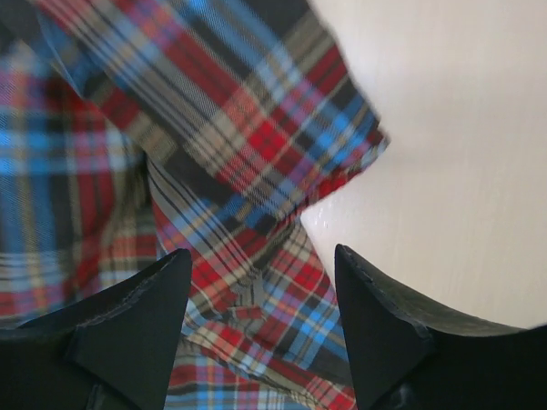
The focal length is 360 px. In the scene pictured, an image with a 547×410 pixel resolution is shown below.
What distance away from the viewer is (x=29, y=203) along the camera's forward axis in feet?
0.619

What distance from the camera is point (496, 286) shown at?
0.309 meters

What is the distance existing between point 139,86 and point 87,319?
16.2 centimetres

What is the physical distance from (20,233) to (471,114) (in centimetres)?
30.3

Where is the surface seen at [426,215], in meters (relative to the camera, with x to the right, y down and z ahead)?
(0.120, 0.009, 0.282)

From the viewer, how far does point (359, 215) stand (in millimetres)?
274

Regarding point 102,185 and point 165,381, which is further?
point 102,185

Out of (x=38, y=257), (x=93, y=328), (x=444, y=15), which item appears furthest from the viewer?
(x=444, y=15)

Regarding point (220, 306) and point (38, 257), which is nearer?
point (38, 257)

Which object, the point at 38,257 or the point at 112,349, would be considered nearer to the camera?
the point at 112,349

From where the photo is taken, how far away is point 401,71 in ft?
0.818

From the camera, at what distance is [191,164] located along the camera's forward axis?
8.59 inches

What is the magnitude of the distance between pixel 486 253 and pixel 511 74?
14.2 centimetres

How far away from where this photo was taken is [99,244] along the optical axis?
22.9 centimetres

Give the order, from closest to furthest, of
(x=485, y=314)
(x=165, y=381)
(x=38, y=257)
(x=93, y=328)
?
(x=93, y=328) → (x=165, y=381) → (x=38, y=257) → (x=485, y=314)

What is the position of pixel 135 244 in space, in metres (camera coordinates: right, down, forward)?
(-0.097, 0.027, 0.251)

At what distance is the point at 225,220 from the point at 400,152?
0.454ft

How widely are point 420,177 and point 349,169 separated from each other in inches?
2.50

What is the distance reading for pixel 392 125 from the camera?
10.20 inches

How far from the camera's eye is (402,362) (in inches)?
2.78

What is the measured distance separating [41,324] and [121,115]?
159 mm

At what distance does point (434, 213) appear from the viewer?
0.283 metres

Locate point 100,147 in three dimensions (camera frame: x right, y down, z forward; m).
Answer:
(-0.099, -0.033, 0.206)
